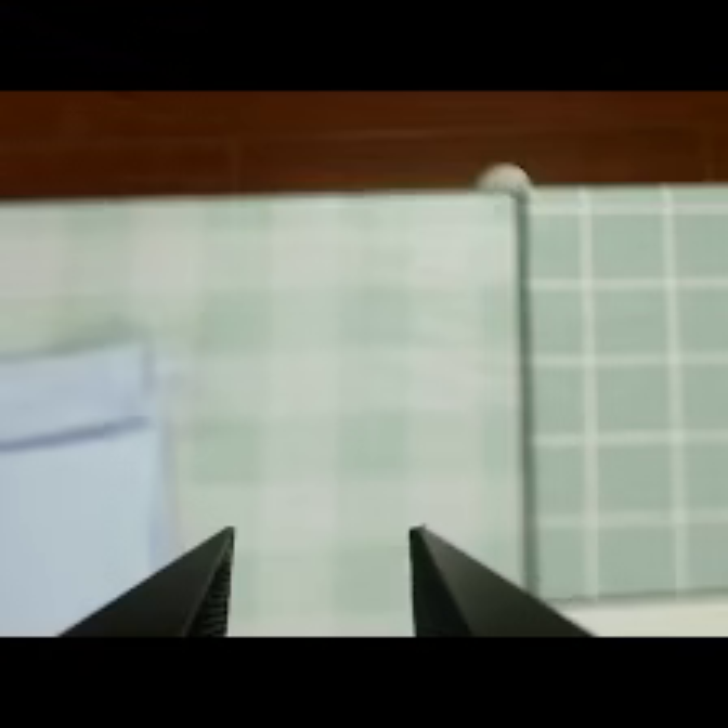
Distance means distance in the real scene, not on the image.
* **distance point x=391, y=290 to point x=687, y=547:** 22.9 cm.
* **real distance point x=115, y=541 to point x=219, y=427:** 8.3 cm.
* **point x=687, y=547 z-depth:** 43.7 cm.
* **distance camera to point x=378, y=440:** 42.3 cm.
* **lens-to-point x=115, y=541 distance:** 40.1 cm.
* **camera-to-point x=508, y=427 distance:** 44.0 cm.
